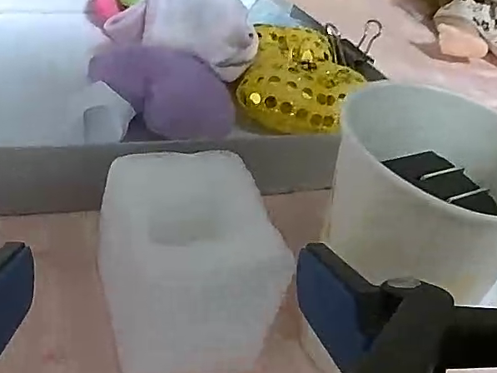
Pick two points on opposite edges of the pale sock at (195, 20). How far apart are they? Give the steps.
Real size ≈ 7.1 cm
Edge pixels: (140, 0), (257, 43)
Size in pixels = √((257 − 140)² + (43 − 0)²) = 125 px
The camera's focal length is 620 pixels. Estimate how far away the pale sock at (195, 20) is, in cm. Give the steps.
Depth = focal length × real size ÷ size in pixels = 620 × 7.1 ÷ 125 = 35.2 cm
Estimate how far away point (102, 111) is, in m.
0.27
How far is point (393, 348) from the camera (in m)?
0.08
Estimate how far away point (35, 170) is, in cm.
24.0
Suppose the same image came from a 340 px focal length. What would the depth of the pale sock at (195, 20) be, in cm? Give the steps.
Depth = focal length × real size ÷ size in pixels = 340 × 7.1 ÷ 125 = 19.3 cm
